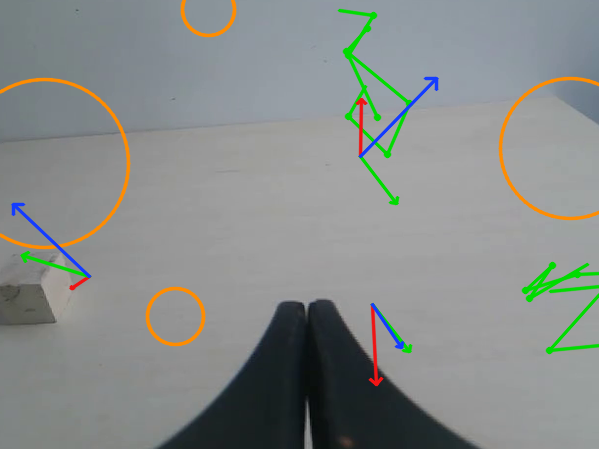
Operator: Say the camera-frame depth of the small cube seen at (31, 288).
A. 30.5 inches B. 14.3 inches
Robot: B. 14.3 inches
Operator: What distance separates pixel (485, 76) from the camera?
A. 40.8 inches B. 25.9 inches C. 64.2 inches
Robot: B. 25.9 inches
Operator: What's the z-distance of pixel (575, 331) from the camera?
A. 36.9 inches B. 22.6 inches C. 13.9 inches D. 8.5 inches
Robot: C. 13.9 inches
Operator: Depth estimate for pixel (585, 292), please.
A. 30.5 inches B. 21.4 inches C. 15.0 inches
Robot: C. 15.0 inches
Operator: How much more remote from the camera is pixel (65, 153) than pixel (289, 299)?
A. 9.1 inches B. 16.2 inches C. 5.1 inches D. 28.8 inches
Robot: A. 9.1 inches
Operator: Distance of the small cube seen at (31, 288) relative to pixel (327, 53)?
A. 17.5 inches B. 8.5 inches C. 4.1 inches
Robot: A. 17.5 inches
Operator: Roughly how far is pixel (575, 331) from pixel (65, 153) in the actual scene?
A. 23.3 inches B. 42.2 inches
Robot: A. 23.3 inches
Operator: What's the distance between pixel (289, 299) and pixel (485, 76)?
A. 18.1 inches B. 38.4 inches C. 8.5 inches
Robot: A. 18.1 inches
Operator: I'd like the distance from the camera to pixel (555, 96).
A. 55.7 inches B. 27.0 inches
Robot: B. 27.0 inches
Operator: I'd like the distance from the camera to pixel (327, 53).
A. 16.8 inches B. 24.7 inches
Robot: B. 24.7 inches
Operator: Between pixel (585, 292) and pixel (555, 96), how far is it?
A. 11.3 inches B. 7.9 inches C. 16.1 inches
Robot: C. 16.1 inches
